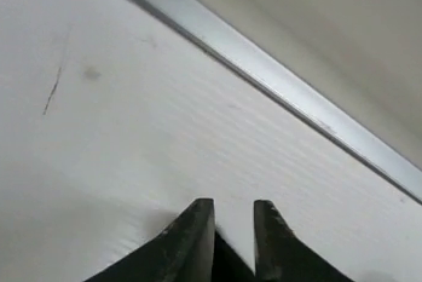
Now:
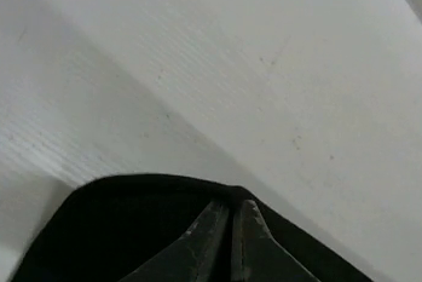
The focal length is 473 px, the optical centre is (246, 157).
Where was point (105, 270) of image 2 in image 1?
out of view
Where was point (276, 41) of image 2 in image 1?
out of view
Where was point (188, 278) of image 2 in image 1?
on the gripper
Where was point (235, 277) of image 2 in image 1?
on the gripper
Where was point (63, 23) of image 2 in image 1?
out of view
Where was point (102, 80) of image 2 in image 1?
out of view
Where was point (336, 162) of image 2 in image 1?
out of view
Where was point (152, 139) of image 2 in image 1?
out of view
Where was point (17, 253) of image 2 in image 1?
out of view
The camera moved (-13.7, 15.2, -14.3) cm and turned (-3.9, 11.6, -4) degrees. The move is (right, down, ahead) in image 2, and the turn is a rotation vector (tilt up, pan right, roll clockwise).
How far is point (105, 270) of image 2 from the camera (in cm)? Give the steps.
In image 1: out of view, so can't triangulate
Depth by eye ≈ 24.1 cm
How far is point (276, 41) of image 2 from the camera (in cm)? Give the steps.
In image 1: out of view, so can't triangulate
Depth by eye ≈ 34.5 cm
